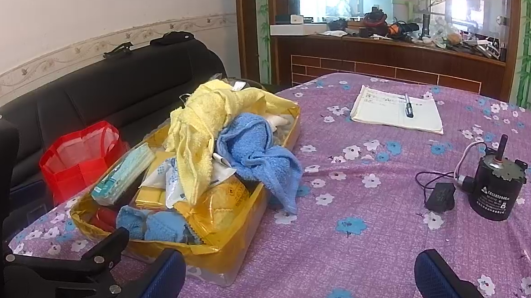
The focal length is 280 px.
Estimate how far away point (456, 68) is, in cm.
103.6
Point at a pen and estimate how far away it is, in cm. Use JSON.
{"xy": [409, 110], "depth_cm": 52.5}
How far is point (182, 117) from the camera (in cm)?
25.0
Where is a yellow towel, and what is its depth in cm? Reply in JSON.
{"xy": [199, 128], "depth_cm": 24.2}
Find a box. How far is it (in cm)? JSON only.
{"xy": [235, 241], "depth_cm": 19.8}
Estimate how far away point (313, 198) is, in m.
0.31
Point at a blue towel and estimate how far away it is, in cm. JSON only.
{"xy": [263, 151], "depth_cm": 26.9}
